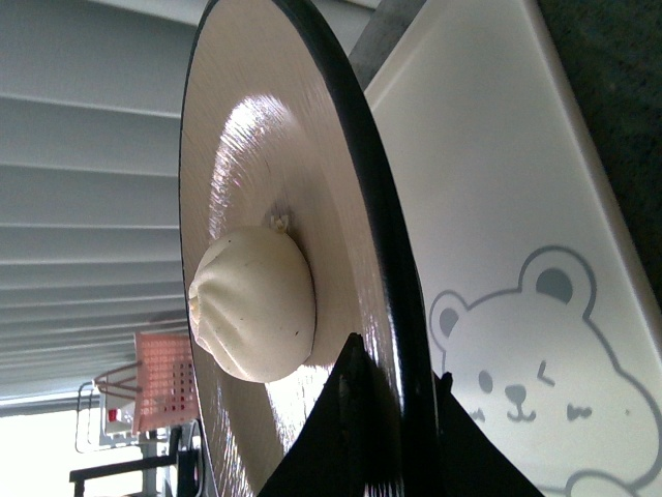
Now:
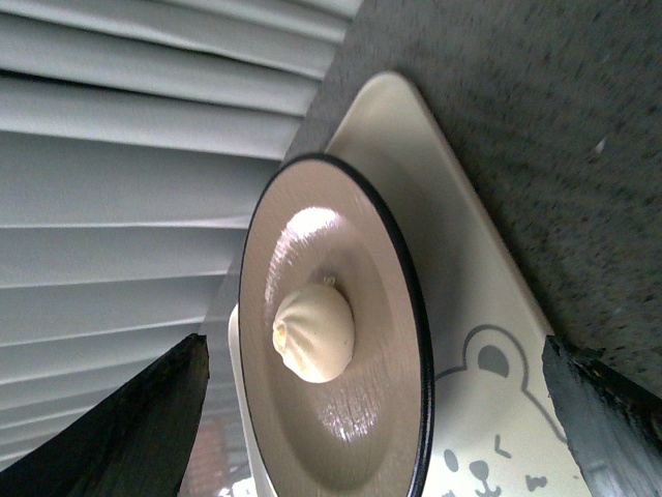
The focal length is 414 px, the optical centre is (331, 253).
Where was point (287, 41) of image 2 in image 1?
out of view
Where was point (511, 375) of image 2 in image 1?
[573, 301]
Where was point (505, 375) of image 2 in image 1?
[566, 300]
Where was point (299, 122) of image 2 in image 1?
[369, 15]
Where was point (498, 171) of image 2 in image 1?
[605, 66]
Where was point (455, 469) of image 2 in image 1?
[488, 390]
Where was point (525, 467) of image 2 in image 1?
[570, 396]
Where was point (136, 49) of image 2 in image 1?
out of view
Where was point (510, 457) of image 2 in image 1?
[553, 384]
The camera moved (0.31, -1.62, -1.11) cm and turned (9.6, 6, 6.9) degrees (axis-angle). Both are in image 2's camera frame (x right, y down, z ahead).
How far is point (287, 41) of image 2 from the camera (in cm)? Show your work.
Same point in image 1: out of view, so can't triangulate
Depth: about 27.5 cm
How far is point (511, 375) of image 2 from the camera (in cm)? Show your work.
Same point in image 1: (573, 301)
Lens distortion: small
Corrected for the turn = (573, 301) rotated by (-9.6, -6, -6.9) degrees = (532, 342)
Disparity in y = 342 - 375 = -33 px
Pixels from centre = 342 - 253 = 89 px
Depth = (focal length * move down - pixels from centre * move ahead) / disparity = (414 * (-1.62) - 89 * (-1.11)) / (-33) = (-670.68 - (-98.79)) / (-33) = -571.89 / (-33) = 17.3 cm
